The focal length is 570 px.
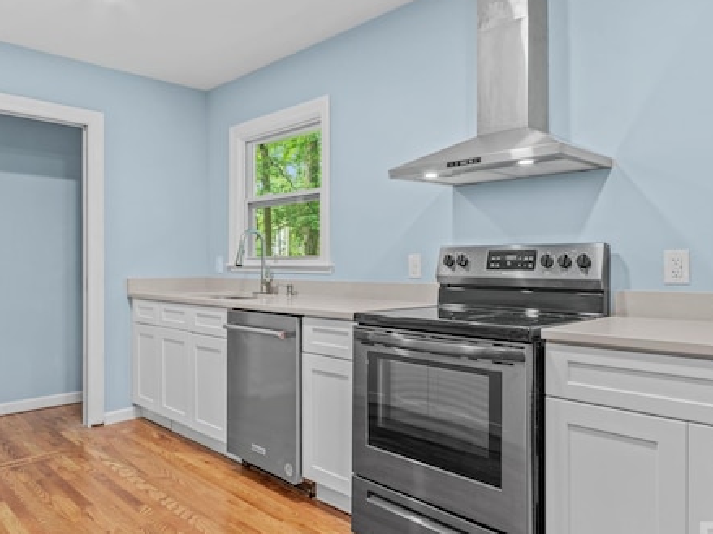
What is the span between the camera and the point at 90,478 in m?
2.89

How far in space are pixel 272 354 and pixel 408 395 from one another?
901 millimetres

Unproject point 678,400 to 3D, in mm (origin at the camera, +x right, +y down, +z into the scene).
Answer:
(847, 352, 1526)

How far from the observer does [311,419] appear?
2.59 metres

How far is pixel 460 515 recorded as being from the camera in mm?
1924

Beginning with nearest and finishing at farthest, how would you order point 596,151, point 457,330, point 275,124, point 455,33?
1. point 457,330
2. point 596,151
3. point 455,33
4. point 275,124

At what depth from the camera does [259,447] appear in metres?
2.86

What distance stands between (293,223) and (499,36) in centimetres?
194

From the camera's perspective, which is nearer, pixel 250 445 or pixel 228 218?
pixel 250 445

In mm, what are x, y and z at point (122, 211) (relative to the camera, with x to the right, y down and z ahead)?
(-1640, -386, 3996)

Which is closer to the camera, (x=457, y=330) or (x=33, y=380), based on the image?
(x=457, y=330)

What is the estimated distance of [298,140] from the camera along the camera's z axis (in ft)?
12.6

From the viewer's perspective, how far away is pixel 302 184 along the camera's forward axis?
3.80 m

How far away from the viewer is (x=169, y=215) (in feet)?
14.0

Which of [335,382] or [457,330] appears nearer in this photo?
[457,330]

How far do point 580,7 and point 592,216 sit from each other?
852 mm

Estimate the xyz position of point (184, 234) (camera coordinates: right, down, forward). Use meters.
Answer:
(-1.31, -0.25, 4.33)

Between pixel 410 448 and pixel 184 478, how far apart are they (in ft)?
4.62

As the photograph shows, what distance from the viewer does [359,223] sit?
10.6 feet

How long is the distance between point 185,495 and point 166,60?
2.76m

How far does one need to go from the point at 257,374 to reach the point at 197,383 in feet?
2.18

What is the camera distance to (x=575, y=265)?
224 centimetres

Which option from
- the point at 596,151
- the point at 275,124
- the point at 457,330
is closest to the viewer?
the point at 457,330
